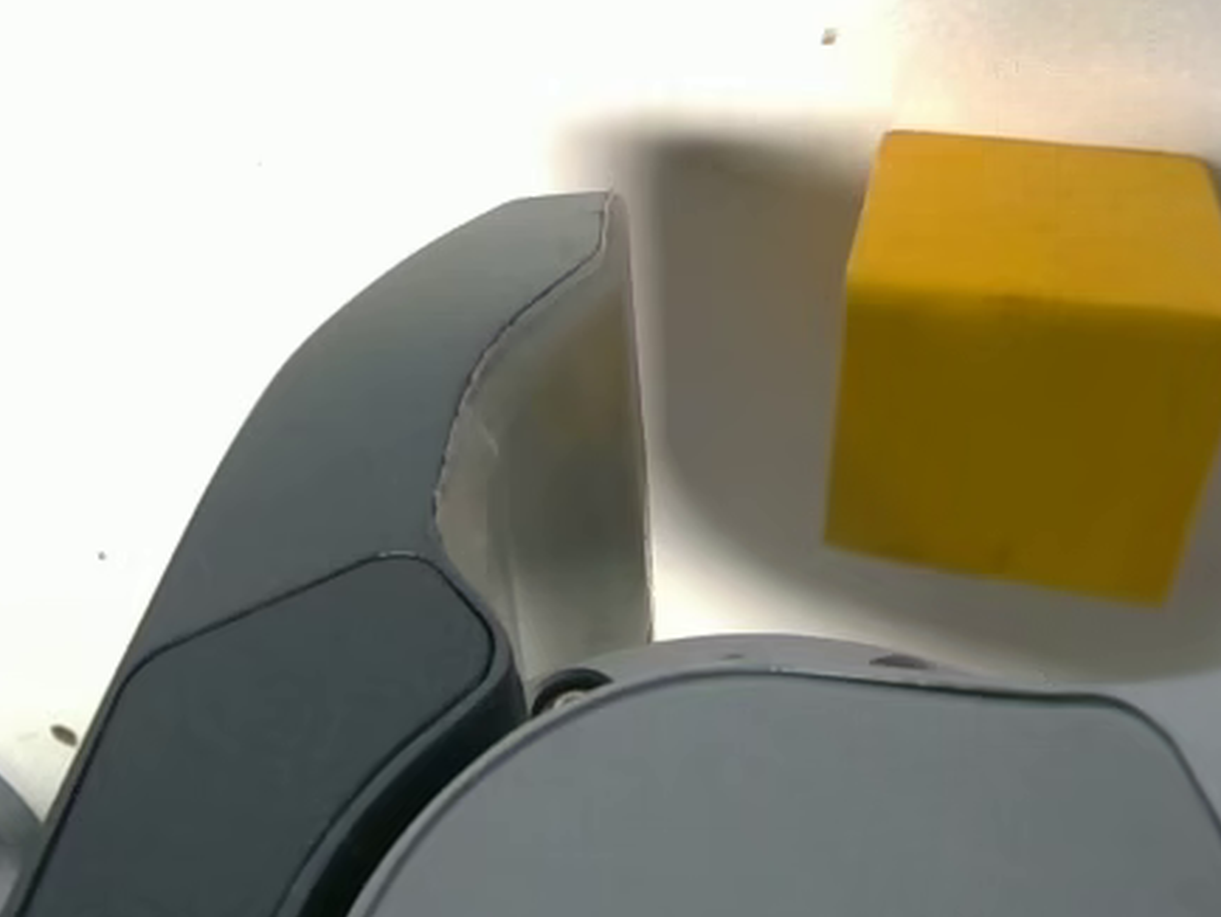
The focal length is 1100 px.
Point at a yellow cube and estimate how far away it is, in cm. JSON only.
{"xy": [1039, 361], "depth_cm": 11.4}
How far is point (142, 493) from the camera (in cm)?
23.8
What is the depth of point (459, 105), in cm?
16.4
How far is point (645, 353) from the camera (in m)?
0.179
